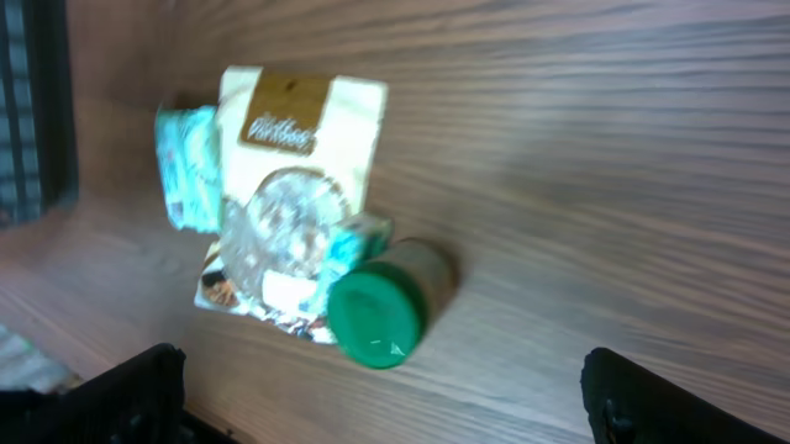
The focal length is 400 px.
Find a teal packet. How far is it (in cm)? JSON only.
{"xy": [188, 137], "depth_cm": 36.5}
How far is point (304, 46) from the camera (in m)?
0.328
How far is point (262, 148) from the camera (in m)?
0.325
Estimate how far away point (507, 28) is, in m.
0.259
